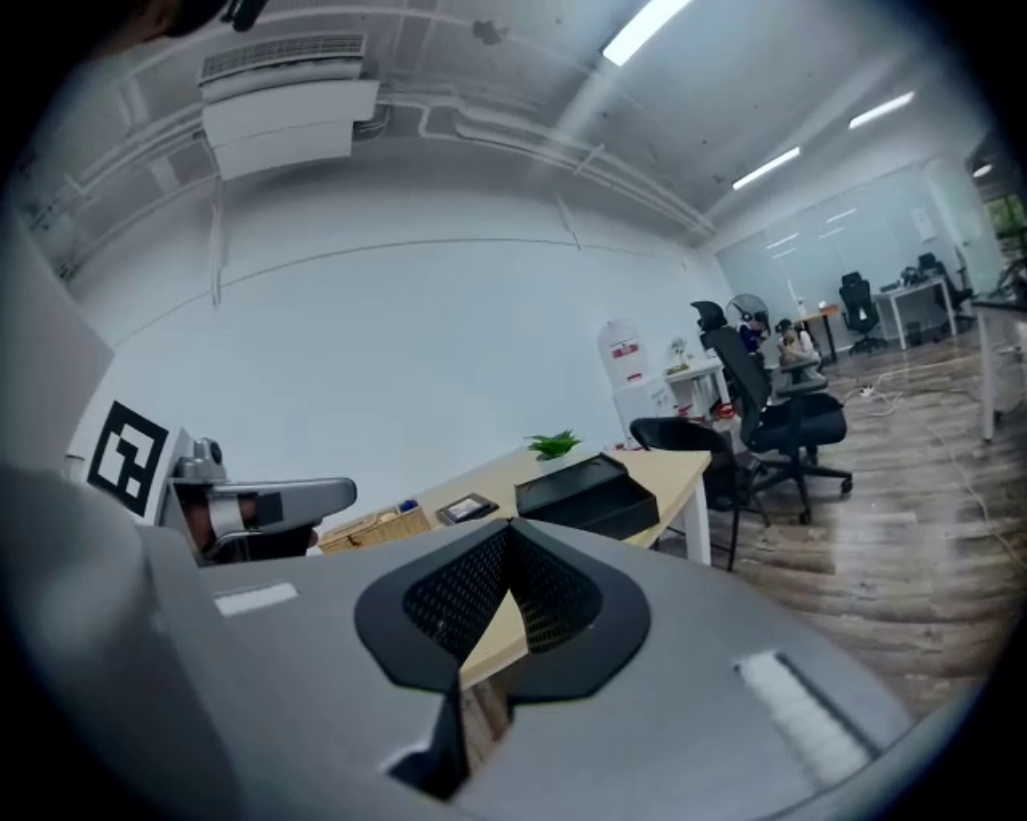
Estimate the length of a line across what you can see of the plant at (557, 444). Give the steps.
Physical span: about 13.8 cm
Opposite edges: (530, 449), (579, 441)
Span in the image = sqrt((579 - 530)^2 + (449 - 441)^2) = 50 px
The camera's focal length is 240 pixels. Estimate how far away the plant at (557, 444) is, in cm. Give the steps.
Distance from the camera = focal length * physical span / span in the image = 240 * 13.8 / 50 = 66.2 cm
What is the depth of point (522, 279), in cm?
157.0
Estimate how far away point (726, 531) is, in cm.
97.1
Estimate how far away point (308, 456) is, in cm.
88.4
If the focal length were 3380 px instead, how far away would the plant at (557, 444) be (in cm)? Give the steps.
Distance from the camera = focal length * physical span / span in the image = 3380 * 13.8 / 50 = 932.9 cm
